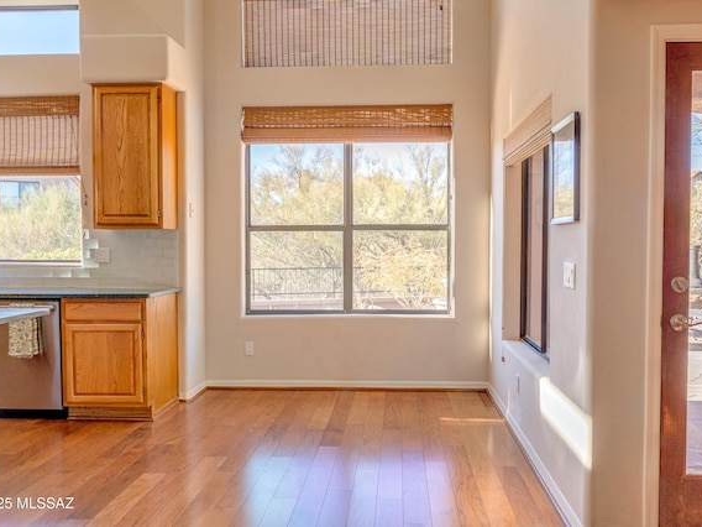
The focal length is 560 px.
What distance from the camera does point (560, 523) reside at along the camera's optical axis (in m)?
2.42

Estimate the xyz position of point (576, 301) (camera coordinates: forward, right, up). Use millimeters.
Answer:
(2348, 957, -160)

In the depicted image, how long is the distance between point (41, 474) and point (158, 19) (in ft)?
10.6

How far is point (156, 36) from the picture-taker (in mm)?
4003

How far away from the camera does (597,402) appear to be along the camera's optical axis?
85.5 inches

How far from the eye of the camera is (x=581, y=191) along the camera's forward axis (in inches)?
89.5

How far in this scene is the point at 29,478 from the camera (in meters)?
2.95

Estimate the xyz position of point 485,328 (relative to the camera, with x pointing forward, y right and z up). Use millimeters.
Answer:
(4594, 1109, -536)

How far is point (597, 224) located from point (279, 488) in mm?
1945

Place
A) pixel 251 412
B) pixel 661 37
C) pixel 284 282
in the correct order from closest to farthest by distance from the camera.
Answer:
pixel 661 37 → pixel 251 412 → pixel 284 282

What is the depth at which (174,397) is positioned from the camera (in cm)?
435

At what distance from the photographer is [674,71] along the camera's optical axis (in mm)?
2148

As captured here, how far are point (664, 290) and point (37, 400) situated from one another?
13.0 ft

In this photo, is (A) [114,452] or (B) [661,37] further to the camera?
(A) [114,452]

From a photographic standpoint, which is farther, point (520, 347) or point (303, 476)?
point (520, 347)

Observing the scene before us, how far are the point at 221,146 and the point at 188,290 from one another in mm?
1234

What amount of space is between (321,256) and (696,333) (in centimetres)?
310

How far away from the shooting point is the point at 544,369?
10.0 ft

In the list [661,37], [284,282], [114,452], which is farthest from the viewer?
[284,282]

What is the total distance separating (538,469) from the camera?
114 inches

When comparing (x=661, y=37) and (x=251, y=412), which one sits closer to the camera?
(x=661, y=37)

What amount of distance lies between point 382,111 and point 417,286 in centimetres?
148

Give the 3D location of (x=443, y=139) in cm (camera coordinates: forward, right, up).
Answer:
(459, 76, 102)
